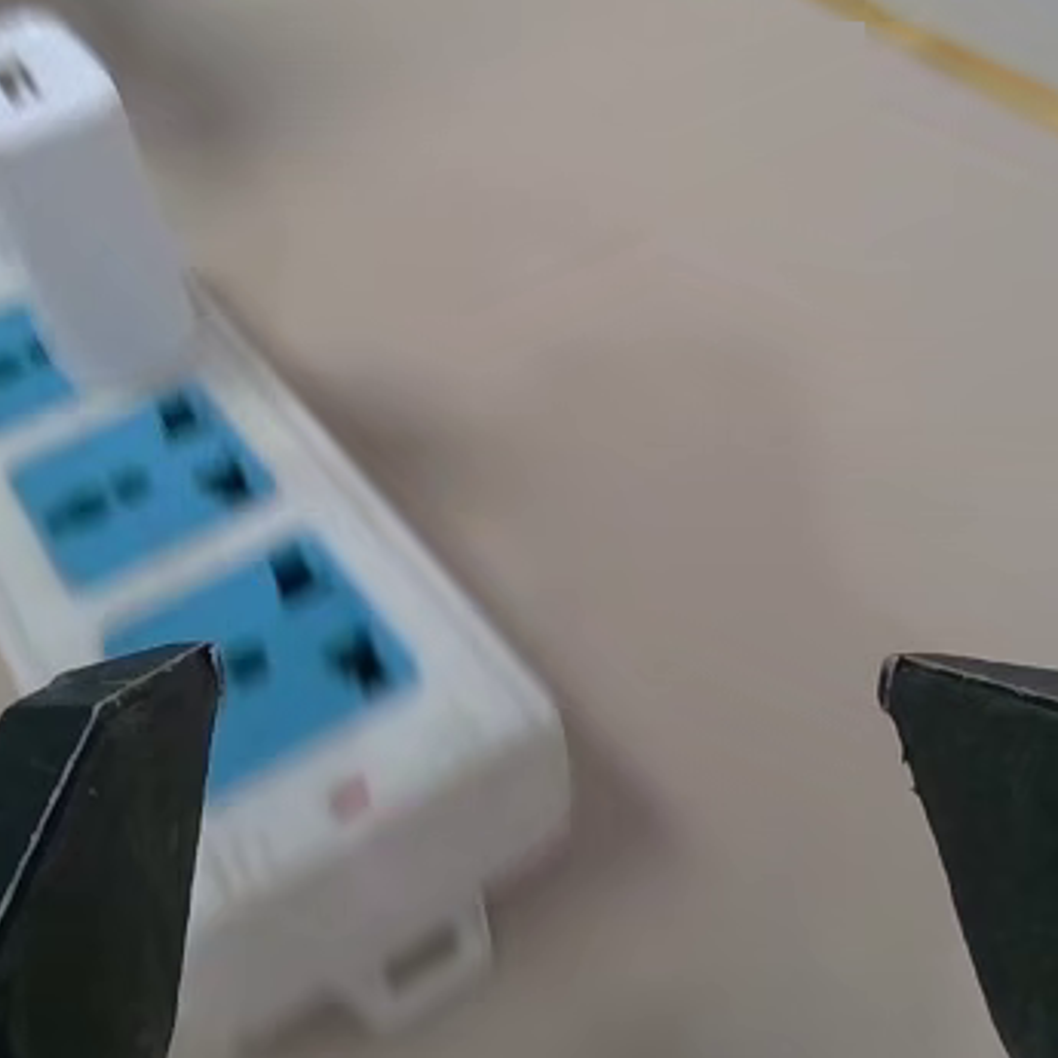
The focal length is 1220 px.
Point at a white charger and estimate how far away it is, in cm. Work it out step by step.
Location: (26, 99)
Endpoints: (5, 234), (143, 167)
Apparent span = √((143 − 5)² + (234 − 167)²) = 153 px
Physical span ≈ 2.3 cm
Distance = focal length × physical span / apparent span = 1220 × 2.3 / 153 = 18.3 cm
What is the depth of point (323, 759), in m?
0.149
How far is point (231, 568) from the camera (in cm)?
17.4
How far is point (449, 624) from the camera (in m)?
0.164
